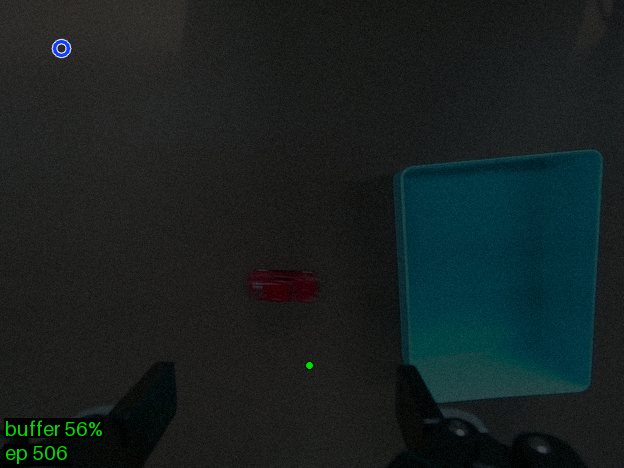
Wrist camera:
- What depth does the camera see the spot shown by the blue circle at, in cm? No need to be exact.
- 53 centimeters
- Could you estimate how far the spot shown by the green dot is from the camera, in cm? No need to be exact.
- 61 centimeters
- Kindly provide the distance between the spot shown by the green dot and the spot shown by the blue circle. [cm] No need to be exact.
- 59 centimeters
